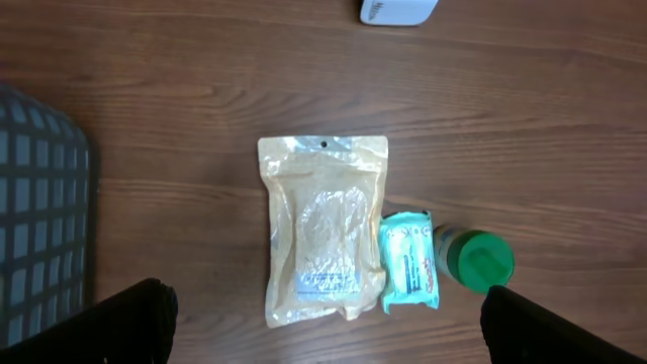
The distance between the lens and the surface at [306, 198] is 0.392 m.
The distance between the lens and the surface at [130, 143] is 0.402 m.
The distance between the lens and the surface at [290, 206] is 0.392 m.
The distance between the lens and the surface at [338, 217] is 0.394 m.
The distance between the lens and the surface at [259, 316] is 0.416 m.
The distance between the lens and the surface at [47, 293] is 0.292 m.
